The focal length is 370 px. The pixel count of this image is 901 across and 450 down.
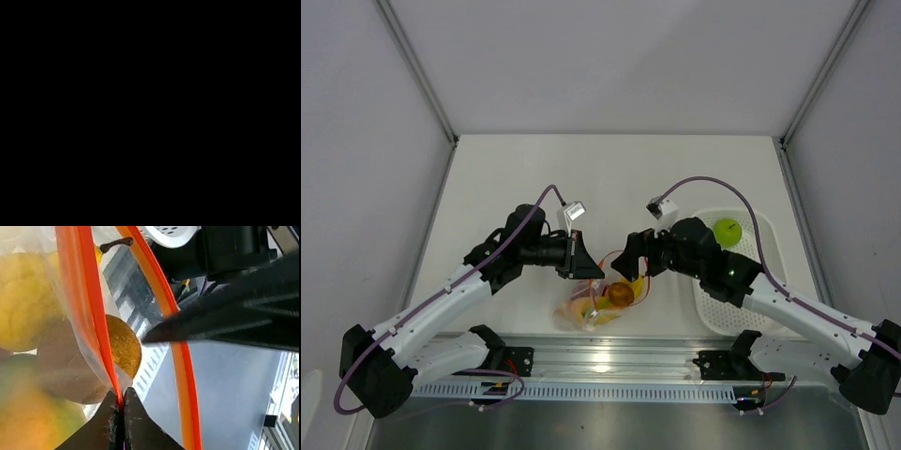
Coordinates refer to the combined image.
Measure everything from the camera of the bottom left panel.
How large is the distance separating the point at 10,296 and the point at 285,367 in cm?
85.5

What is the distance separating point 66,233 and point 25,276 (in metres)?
0.094

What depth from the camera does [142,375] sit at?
0.486 meters

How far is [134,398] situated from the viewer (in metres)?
0.131

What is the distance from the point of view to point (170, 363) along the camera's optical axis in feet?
1.759

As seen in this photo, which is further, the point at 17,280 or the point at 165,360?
the point at 165,360

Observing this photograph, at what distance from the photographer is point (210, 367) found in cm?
63.6

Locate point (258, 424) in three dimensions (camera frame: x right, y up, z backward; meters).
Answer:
(0.233, -0.187, -0.797)

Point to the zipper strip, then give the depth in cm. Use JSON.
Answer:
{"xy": [70, 246], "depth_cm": 14.3}

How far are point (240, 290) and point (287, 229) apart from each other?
71 mm

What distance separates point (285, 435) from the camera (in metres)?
0.851

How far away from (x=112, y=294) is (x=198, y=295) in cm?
21.0

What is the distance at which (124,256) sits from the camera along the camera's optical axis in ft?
1.538

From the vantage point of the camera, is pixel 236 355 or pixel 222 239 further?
pixel 236 355

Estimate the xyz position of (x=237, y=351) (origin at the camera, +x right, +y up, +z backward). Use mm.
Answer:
(169, -27, -727)

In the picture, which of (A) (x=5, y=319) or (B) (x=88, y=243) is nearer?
(B) (x=88, y=243)

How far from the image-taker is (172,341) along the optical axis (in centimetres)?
14.7

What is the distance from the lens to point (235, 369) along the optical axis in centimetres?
71.6
